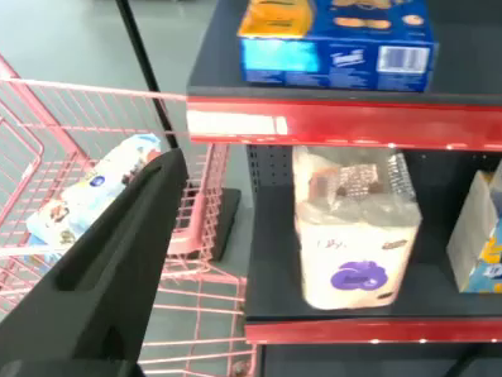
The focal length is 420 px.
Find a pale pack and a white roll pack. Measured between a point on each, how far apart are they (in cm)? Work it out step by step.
Pale pack: pixel (90, 190), depth ≈ 62.7 cm
White roll pack: pixel (354, 234), depth ≈ 56.9 cm
Gap in the image plane ≈ 39.4 cm
Depth gap = 62.7 - 56.9 = 5.8 cm
Straight-line distance = √(gap in the image plane² + depth gap²) = √(39.4² + 5.8²) = 39.8 cm
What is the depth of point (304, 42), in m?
0.34
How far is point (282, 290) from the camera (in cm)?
70.5
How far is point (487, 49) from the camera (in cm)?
42.9
